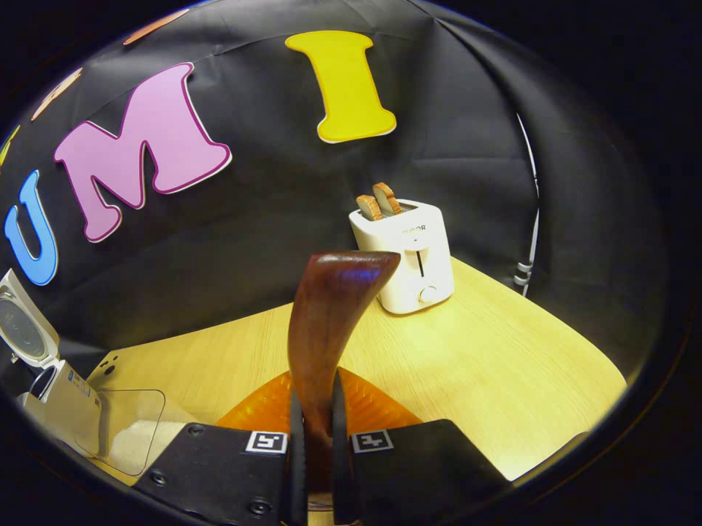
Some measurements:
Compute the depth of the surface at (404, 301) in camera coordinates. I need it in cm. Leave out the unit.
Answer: 33.5
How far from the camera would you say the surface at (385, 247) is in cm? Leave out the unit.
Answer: 30.5
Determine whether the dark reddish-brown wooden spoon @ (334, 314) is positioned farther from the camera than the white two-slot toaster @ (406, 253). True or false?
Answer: False
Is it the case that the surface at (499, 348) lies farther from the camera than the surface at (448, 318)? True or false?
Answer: False
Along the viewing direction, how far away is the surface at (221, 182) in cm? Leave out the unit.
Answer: 33.2
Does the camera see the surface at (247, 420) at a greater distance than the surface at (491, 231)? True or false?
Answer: False
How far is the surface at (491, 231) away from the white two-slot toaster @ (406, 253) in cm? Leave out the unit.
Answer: 32.5
